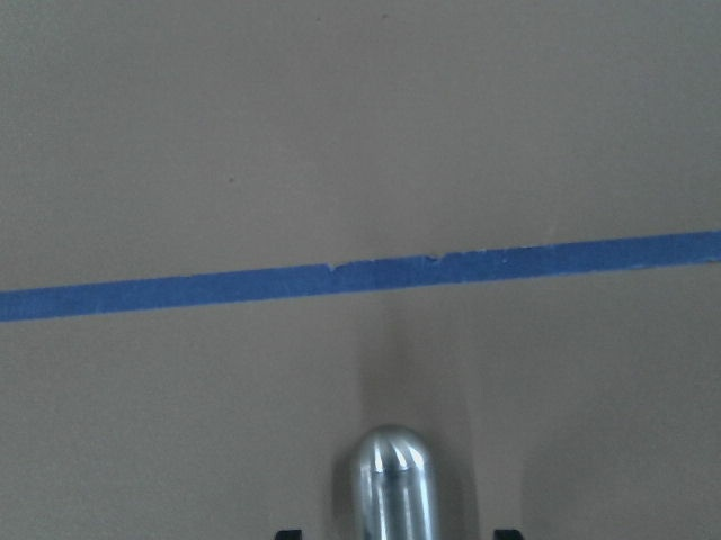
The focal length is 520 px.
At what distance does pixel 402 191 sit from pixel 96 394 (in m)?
0.12

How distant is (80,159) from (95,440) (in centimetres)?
9.2

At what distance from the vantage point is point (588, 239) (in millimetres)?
166

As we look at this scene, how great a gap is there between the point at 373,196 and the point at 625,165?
0.08 metres

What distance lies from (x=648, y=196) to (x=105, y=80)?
17.8 centimetres

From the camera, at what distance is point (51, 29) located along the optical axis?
0.17 m

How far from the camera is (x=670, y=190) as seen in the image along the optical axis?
16.5 centimetres

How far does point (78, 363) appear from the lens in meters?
0.17

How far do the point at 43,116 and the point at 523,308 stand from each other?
0.17 meters

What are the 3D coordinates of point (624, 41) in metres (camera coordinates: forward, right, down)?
(0.165, 0.084, -0.074)

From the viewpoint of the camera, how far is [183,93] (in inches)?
6.65

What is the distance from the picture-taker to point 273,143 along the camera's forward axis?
168 millimetres

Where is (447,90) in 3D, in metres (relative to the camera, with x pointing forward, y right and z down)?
(0.167, 0.028, -0.058)

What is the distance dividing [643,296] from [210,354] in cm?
13.9

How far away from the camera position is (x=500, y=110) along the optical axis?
166 millimetres

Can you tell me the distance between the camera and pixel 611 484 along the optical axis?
16.5cm

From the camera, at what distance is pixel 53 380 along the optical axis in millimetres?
170

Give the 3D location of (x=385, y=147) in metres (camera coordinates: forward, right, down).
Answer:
(0.167, 0.008, -0.040)
